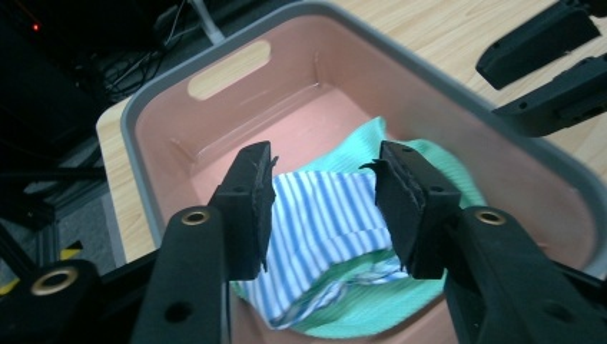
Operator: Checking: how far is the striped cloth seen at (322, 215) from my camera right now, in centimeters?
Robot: about 22.0 cm
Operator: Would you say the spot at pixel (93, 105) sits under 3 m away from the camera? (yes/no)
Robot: yes
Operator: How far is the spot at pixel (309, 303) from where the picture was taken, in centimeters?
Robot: about 19.4 cm
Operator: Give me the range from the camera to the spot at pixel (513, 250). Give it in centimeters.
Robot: about 6.2 cm
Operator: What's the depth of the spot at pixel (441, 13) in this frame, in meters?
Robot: about 0.356 m
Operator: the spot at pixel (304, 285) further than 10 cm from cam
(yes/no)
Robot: yes
